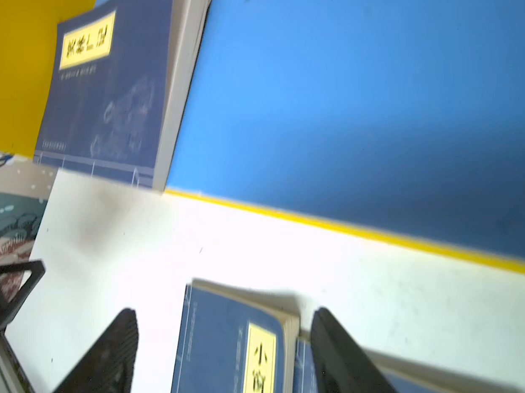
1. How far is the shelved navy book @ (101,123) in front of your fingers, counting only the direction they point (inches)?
5
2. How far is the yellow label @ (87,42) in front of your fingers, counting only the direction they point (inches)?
8
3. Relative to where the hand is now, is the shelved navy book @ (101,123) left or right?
left
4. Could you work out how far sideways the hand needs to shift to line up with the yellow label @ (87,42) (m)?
left by 0.11
